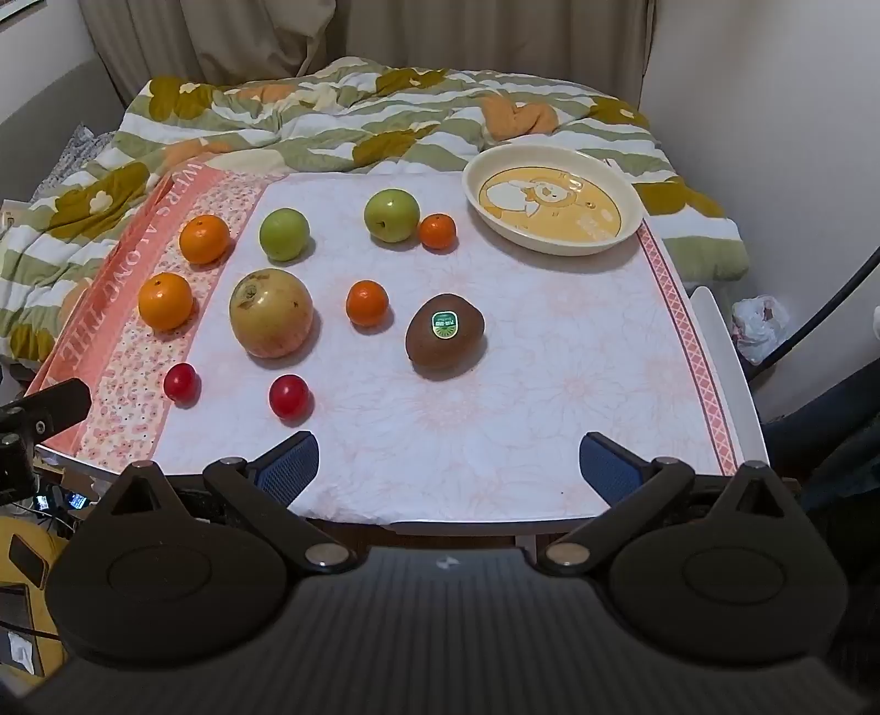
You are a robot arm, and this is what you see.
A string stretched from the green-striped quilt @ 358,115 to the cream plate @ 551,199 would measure 78.5 cm.
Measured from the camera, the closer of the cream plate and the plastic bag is the cream plate.
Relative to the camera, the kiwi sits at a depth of 29.8 cm.
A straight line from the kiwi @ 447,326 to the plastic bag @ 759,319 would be 77.8 cm long.
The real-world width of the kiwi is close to 6.2 cm.
